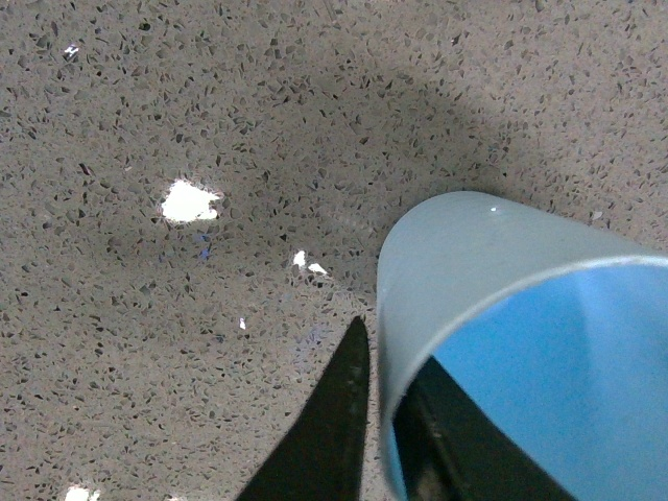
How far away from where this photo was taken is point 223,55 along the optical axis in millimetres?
123

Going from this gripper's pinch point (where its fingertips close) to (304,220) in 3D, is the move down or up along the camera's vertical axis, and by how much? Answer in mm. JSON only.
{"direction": "up", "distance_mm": 31}

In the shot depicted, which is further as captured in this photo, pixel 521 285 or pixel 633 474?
pixel 633 474

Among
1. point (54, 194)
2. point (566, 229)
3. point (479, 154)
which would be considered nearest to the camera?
point (566, 229)

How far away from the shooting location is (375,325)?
0.535ft

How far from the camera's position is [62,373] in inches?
5.64

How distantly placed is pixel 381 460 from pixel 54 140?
12.5 cm

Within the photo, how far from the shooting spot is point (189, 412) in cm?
15.7

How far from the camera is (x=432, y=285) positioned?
89 mm

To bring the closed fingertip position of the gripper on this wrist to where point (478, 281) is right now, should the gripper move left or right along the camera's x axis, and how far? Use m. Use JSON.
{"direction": "right", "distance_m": 0.017}

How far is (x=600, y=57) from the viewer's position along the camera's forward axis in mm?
146

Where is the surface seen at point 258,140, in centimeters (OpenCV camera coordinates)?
(-2.4, -3.7, 13.2)

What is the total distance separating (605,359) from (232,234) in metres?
0.12

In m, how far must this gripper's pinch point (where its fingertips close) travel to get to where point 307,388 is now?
0.07

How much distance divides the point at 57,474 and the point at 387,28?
19.7cm

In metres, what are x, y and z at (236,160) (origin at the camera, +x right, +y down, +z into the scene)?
(-0.031, -0.031, 0.133)

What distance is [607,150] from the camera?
0.16 meters

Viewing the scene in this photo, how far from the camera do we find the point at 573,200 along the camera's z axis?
0.528 ft

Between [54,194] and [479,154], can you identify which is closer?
[54,194]

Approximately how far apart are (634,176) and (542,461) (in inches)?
4.68

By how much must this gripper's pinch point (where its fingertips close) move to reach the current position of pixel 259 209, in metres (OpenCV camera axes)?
(-0.035, -0.034, 0.037)

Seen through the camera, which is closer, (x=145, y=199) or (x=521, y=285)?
(x=521, y=285)

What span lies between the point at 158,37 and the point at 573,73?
0.451 ft

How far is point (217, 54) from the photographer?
0.402 feet

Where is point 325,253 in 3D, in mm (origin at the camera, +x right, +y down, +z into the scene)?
(-3, -1, 148)

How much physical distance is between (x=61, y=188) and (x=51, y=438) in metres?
0.09

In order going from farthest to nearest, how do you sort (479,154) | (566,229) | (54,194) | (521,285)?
(479,154) > (54,194) > (566,229) > (521,285)
